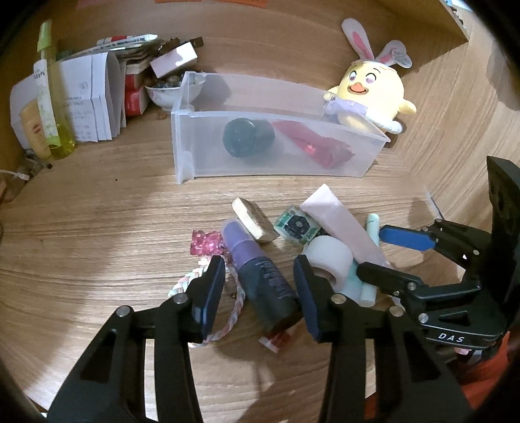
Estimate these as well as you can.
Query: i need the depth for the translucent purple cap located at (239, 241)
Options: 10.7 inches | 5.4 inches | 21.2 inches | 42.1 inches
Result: 5.4 inches
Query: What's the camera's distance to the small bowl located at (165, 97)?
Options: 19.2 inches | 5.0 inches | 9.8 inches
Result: 9.8 inches
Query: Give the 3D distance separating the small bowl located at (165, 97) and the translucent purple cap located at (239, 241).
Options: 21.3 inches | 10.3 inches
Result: 10.3 inches
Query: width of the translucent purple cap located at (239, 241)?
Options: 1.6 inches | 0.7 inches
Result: 0.7 inches
